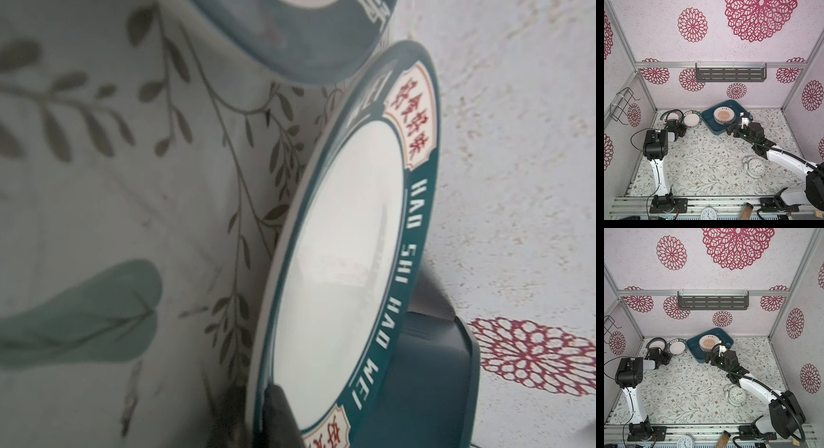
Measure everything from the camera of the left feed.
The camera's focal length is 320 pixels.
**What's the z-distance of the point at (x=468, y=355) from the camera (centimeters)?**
about 21 centimeters

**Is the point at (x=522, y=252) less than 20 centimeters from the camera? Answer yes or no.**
no

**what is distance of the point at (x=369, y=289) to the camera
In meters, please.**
about 0.21 meters

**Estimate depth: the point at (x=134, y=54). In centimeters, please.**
about 5 centimeters

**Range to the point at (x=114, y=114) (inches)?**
about 2 inches

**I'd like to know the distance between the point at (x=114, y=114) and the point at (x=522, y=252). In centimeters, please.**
about 39 centimeters

